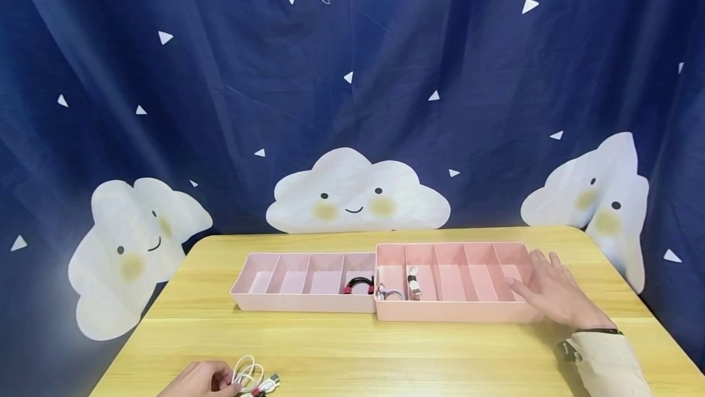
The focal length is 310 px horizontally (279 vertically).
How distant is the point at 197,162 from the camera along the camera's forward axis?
2.432 ft

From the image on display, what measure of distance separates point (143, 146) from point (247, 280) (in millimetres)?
409

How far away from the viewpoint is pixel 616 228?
0.643m

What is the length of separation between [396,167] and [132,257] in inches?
23.53

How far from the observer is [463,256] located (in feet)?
2.248

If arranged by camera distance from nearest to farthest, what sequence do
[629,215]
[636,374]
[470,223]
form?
[636,374], [629,215], [470,223]

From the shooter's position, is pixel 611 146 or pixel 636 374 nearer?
pixel 636 374

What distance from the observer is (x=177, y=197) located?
829mm

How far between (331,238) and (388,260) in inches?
6.98

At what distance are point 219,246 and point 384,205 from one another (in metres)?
0.442

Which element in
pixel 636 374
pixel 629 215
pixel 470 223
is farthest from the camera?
pixel 470 223

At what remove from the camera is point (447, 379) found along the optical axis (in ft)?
1.642

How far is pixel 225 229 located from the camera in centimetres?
87.5

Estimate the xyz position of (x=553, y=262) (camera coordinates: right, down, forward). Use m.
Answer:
(0.384, 0.137, 0.589)

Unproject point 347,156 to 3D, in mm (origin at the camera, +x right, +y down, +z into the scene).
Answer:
(-10, -105, 702)

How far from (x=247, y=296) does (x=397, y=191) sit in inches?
16.48

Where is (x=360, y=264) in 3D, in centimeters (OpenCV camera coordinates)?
(1.8, 16.8, 71.7)

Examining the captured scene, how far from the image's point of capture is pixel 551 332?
554 mm

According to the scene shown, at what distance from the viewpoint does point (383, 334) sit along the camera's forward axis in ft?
1.918

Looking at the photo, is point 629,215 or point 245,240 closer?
point 629,215

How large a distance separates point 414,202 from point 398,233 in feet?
0.361

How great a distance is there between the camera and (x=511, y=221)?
77.6 cm

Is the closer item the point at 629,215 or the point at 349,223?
the point at 629,215
